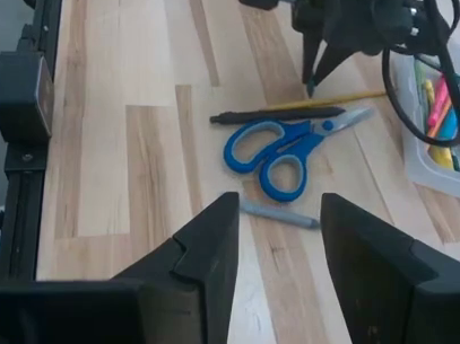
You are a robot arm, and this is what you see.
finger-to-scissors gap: 23.5 cm
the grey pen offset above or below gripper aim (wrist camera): 9.2 cm down
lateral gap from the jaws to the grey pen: 0.7 cm to the left
